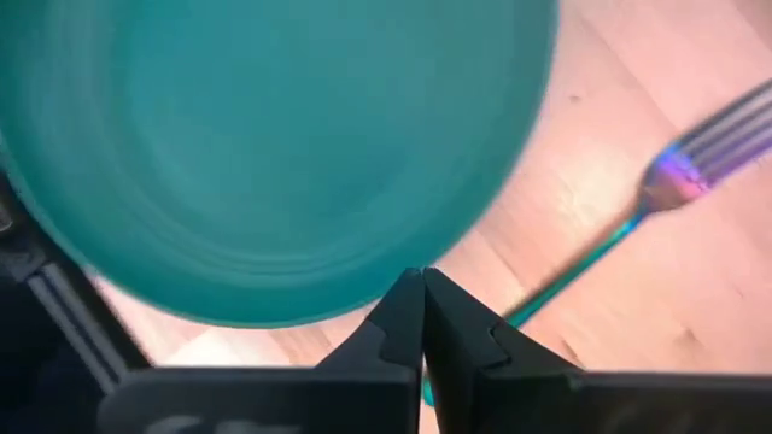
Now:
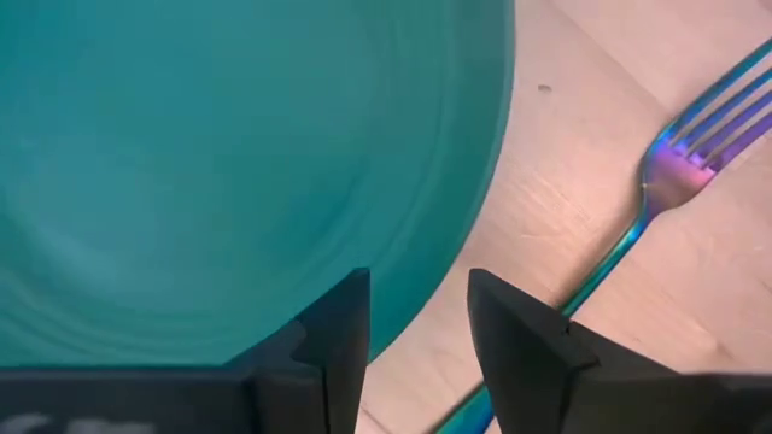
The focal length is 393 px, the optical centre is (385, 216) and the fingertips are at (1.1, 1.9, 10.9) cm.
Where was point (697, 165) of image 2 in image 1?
[692, 179]
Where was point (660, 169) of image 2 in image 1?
[660, 177]
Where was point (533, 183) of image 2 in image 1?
[552, 175]
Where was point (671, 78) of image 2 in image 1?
[682, 103]
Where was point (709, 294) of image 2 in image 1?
[686, 288]
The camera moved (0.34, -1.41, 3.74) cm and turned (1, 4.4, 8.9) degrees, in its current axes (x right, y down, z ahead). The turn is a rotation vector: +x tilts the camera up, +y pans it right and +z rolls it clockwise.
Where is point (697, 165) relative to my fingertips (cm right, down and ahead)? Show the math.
In image 1: (692, 179)
Lens distortion: small
Corrected for the turn = (692, 179) rotated by (-1, -4.4, -8.9) degrees = (637, 146)
Parallax in x = 637 - 697 = -60 px
Pixels from centre = 637 - 385 = 252 px
Depth = (focal length * move right - pixels from centre * move ahead) / parallax = (393 * 0.34 - 252 * 3.74) / (-60) = (133.62 - 942.48) / (-60) = -808.86 / (-60) = 13.5 cm
Right of the camera ~ 10.9 cm
Down from the camera ~ -1.8 cm
Offset = (right, down, depth) - fingertips = (10.9, -1.8, 13.5) - (1.1, 1.9, 10.9) = (9.8, -3.7, 2.6) cm
Between the fingers? no
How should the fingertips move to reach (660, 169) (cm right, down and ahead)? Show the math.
In image 1: (660, 177)
Lens distortion: small
Corrected for the turn = (660, 177) rotated by (-1, -4.4, -8.9) degrees = (609, 148)
Parallax in x = 609 - 660 = -51 px
Pixels from centre = 609 - 385 = 224 px
Depth = (focal length * move right - pixels from centre * move ahead) / parallax = (393 * 0.34 - 224 * 3.74) / (-51) = (133.62 - 837.76) / (-51) = -704.14 / (-51) = 13.8 cm
Right of the camera ~ 9.8 cm
Down from the camera ~ -1.7 cm
Offset = (right, down, depth) - fingertips = (9.8, -1.7, 13.8) - (1.1, 1.9, 10.9) = (8.7, -3.6, 2.9) cm
Between the fingers? no
